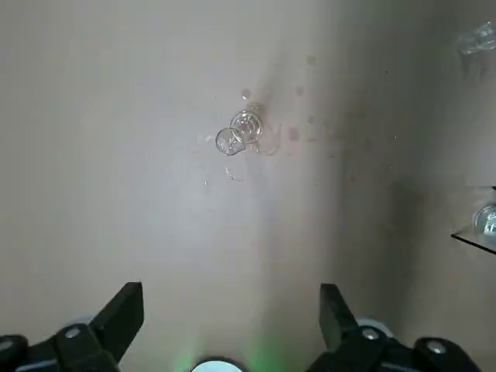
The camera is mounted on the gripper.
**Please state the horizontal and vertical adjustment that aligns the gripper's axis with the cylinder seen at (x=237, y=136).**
21 millimetres left, 99 millimetres up

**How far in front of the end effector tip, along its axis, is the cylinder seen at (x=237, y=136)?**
about 415 millimetres

